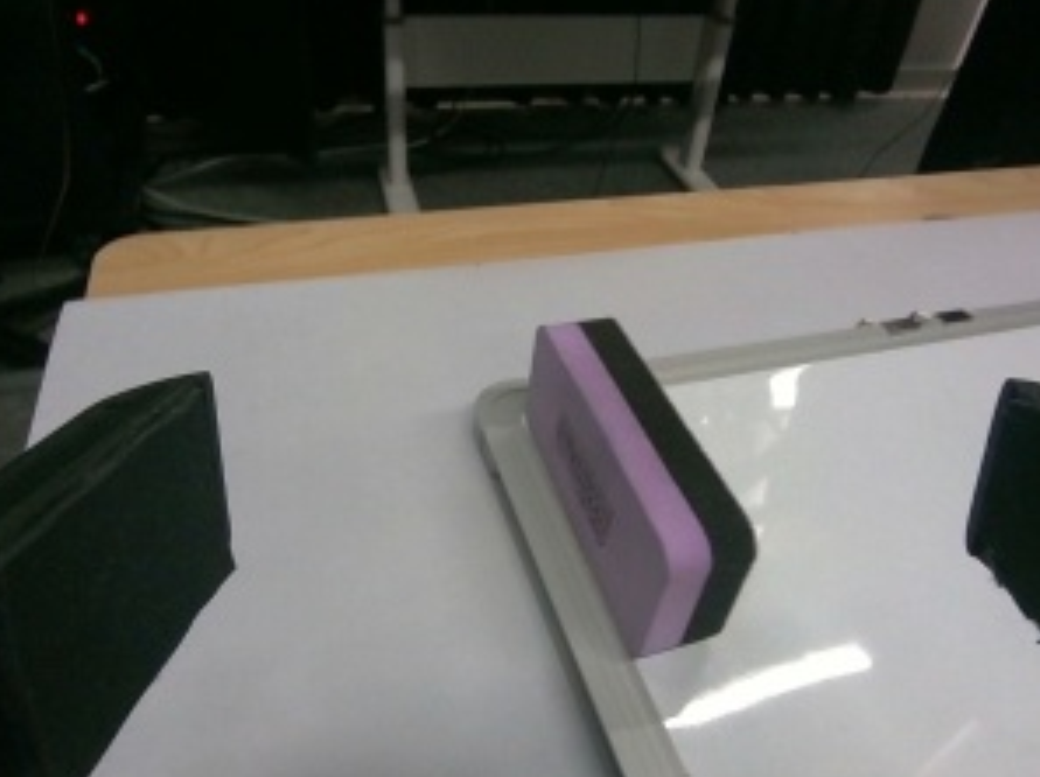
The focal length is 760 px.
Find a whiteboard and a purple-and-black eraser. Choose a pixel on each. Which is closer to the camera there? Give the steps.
Whiteboard: at (877, 680), depth: about 22.7 cm
Purple-and-black eraser: at (656, 516), depth: about 20.4 cm
Compare the depths: 20.4 < 22.7
Answer: purple-and-black eraser
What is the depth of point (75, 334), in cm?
33.7
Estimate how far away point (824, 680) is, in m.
0.226
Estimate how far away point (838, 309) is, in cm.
39.7
